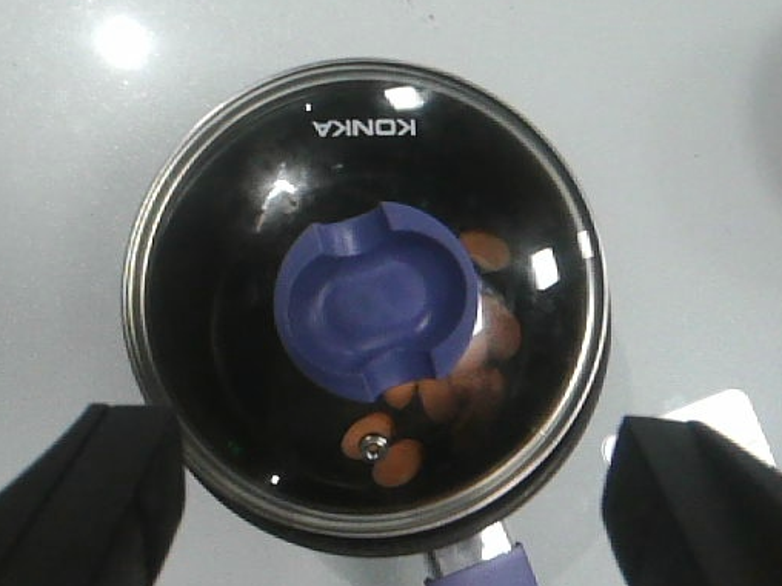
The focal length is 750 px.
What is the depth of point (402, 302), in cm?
23.3
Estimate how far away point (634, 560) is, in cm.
9.8
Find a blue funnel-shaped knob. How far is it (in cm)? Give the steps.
Pixel: (377, 302)
Edges: (278, 336), (474, 266)
Size in the image = √((474 − 278)² + (336 − 266)²) = 208 px
True size ≈ 6.2 cm
Depth = focal length × true size ÷ size in the image = 750 × 6.2 ÷ 208 = 22.4 cm
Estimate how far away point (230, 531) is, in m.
0.354
